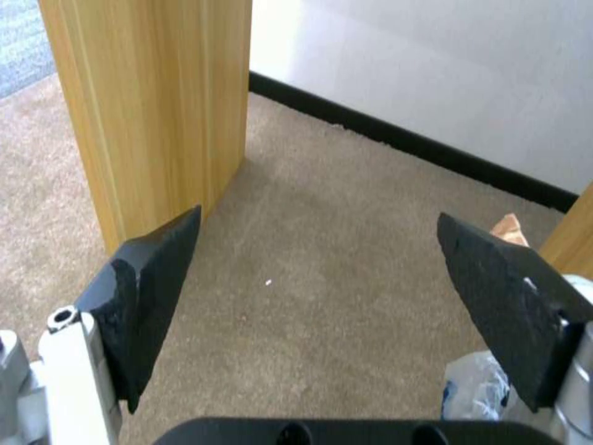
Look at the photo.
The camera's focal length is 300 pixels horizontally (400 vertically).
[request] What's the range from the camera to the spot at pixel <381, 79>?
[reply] 28.9 in
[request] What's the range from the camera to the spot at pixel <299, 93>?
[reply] 32.4 in
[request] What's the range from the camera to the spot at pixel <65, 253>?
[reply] 20.4 in
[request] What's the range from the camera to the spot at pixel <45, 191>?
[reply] 23.2 in
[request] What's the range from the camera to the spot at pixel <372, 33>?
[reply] 27.4 in
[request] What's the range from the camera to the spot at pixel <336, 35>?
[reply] 28.5 in
